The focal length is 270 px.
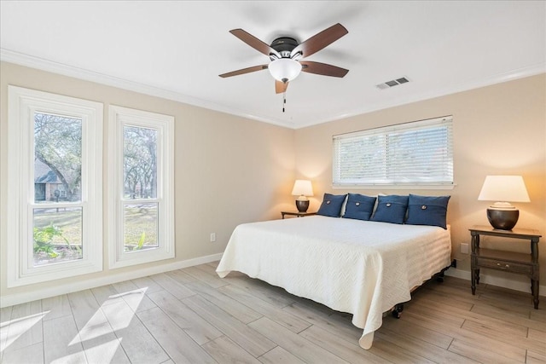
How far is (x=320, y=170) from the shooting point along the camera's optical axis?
5105mm

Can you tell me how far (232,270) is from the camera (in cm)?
344

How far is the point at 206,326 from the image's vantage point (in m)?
2.22

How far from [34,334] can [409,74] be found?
4.40 meters

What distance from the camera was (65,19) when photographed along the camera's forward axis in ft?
6.88

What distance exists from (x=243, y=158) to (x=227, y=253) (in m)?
1.85

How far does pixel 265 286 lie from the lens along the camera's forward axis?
313 centimetres

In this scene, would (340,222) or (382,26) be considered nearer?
(382,26)

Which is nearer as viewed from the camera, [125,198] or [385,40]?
[385,40]

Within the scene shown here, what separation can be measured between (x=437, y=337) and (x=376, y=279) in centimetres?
66

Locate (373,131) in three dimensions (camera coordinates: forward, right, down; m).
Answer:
(4.32, 1.63, -0.82)

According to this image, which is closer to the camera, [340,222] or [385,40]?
[385,40]

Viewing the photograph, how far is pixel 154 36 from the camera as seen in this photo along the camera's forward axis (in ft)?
7.68

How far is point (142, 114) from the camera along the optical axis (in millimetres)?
3518

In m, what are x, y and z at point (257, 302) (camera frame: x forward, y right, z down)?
(2.69, -0.16, 1.22)

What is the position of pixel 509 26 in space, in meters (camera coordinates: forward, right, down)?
(2.18, 1.94, -1.28)

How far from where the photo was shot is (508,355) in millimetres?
1815

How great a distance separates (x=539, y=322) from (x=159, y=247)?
4.11 metres

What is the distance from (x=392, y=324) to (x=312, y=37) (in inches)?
95.2

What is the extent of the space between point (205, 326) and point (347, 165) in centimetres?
348

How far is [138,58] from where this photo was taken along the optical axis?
2.75 meters

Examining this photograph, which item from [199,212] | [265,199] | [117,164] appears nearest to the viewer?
[117,164]

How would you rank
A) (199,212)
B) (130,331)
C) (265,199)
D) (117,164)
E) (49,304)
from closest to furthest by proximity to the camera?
(130,331), (49,304), (117,164), (199,212), (265,199)
